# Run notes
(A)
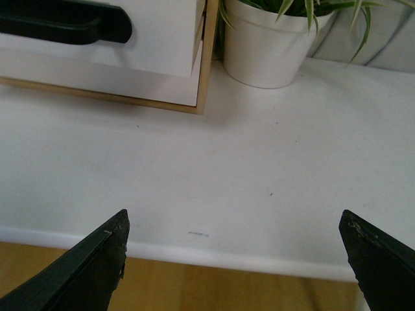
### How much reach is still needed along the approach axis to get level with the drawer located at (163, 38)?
6.4 inches

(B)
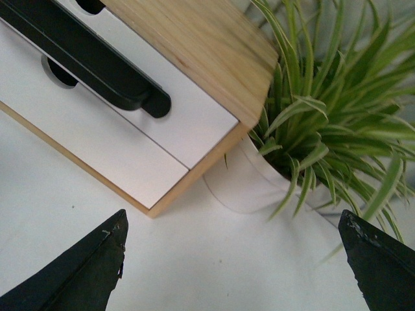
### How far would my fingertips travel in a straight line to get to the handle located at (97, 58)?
7.2 inches

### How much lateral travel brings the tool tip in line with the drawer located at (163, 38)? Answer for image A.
left by 1.8 inches

